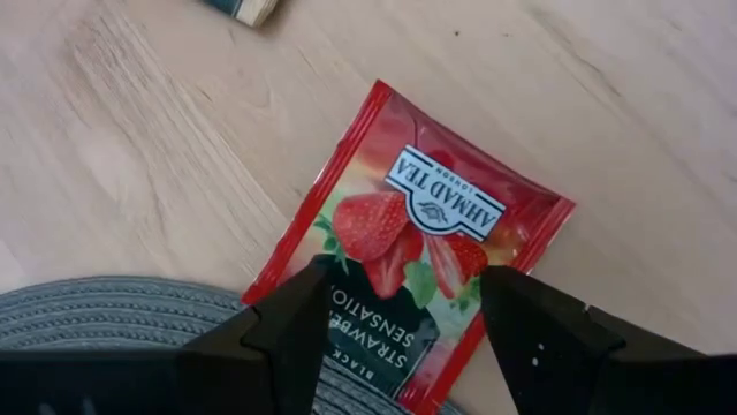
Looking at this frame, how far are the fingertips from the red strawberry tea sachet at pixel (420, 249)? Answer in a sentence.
Measured from the fingertips, the red strawberry tea sachet at pixel (420, 249) is 1.7 cm away.
